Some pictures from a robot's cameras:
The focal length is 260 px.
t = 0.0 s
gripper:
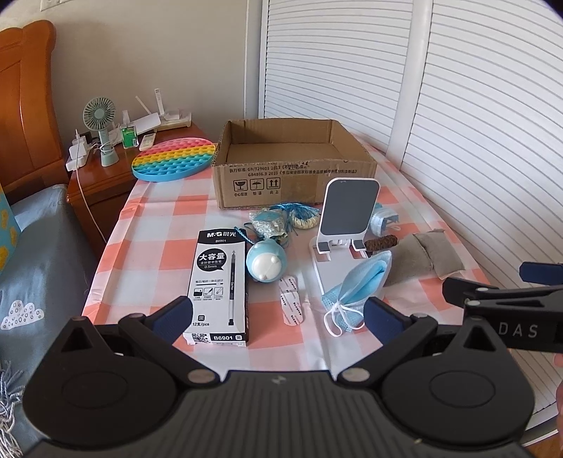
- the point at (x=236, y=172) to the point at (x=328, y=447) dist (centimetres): 36.2
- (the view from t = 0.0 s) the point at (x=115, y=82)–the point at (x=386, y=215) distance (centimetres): 102.9
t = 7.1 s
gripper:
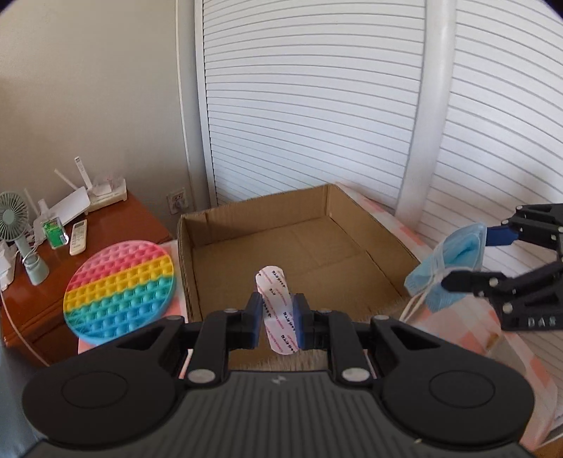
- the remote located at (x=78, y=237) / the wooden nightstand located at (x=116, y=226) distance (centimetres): 10.5
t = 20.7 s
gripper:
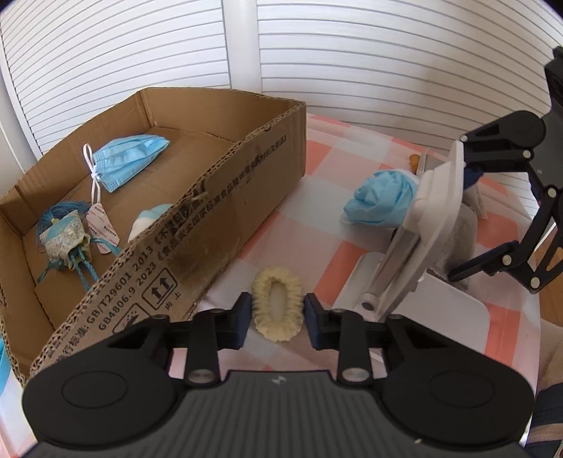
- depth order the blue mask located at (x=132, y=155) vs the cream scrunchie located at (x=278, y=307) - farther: blue mask
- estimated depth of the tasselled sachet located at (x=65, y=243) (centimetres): 15.0
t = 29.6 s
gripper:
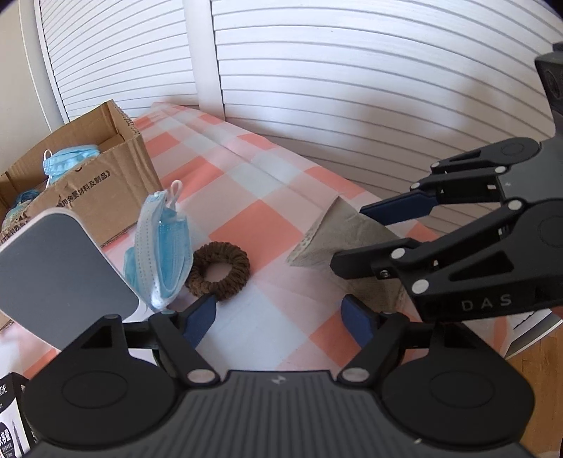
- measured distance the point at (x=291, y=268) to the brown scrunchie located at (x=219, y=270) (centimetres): 5.2
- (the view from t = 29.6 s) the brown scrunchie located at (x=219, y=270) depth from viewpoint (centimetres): 18.3
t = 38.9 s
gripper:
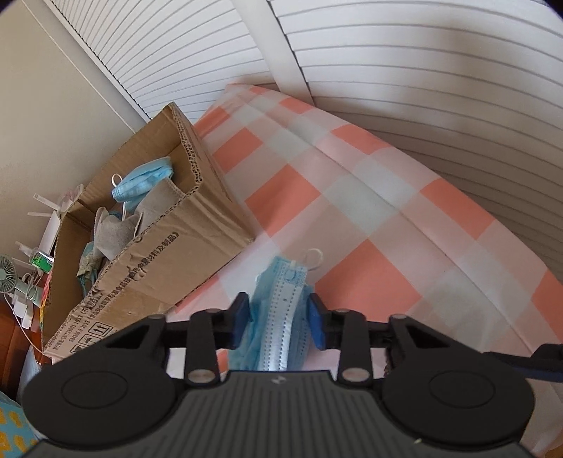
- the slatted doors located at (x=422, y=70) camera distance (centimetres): 19.7
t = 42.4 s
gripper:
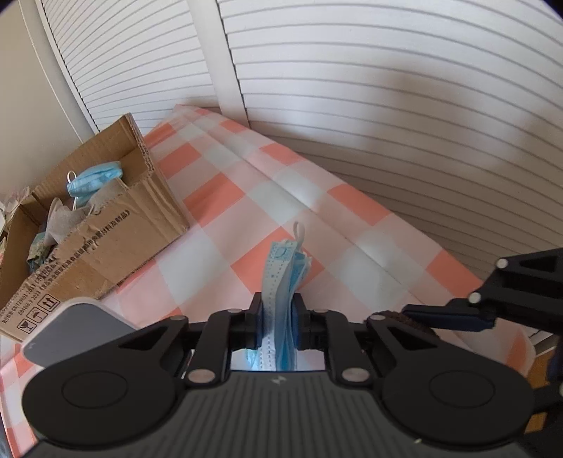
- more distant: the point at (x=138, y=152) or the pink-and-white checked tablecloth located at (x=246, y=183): point at (x=138, y=152)
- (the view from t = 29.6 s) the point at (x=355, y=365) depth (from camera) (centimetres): 6.3
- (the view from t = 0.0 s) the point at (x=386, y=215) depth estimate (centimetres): 31.3
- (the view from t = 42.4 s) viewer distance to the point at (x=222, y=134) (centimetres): 34.5
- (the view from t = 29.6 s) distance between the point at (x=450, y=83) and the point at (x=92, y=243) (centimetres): 36.1
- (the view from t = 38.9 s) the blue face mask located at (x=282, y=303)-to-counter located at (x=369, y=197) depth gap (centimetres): 6.3
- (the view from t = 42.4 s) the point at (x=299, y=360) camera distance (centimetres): 16.0
